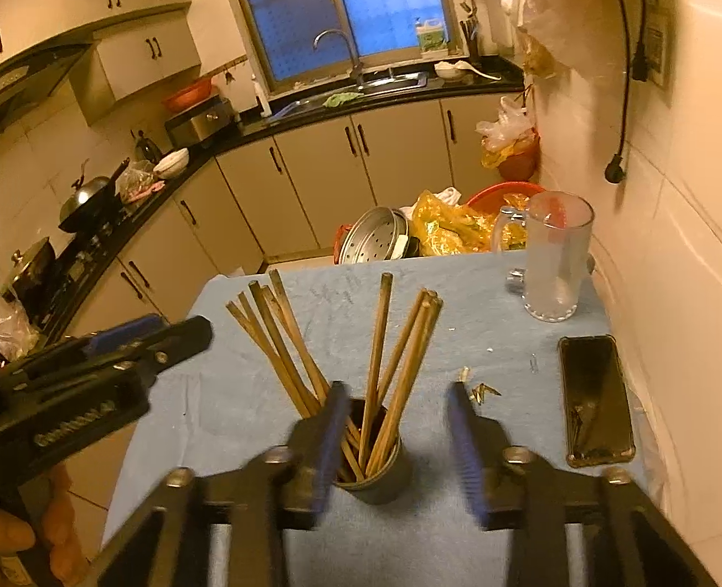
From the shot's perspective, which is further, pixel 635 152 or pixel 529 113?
pixel 529 113

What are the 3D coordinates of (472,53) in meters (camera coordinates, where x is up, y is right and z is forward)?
(1.192, 0.513, 1.312)

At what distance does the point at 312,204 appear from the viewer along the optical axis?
1.62m

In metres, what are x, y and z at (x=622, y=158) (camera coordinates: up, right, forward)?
(0.231, 0.424, 0.408)

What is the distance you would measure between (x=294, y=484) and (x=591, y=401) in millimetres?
351

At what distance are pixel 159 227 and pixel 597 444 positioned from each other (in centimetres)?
146.1

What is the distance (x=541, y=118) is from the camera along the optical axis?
0.91 meters

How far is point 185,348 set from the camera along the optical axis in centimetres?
14.9

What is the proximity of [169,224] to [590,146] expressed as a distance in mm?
1447

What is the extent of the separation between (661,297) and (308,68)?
2.05 m

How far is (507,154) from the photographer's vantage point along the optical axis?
1.01 m

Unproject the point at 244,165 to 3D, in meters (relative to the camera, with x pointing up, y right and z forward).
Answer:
(0.614, -0.573, 1.502)

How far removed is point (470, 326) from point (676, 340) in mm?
312

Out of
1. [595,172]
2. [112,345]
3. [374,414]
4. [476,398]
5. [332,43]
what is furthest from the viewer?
[332,43]

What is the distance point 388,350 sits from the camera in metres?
0.43

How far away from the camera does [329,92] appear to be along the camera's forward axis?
1.62m

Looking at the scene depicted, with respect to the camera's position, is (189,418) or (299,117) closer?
(189,418)

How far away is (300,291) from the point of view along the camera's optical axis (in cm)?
56.5

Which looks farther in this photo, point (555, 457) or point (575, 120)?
point (575, 120)

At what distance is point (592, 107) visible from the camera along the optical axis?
0.50m

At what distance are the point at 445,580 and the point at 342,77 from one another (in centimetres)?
201.9

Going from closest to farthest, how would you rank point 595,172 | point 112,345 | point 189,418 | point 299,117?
point 112,345, point 189,418, point 595,172, point 299,117

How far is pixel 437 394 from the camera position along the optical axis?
1.214 ft
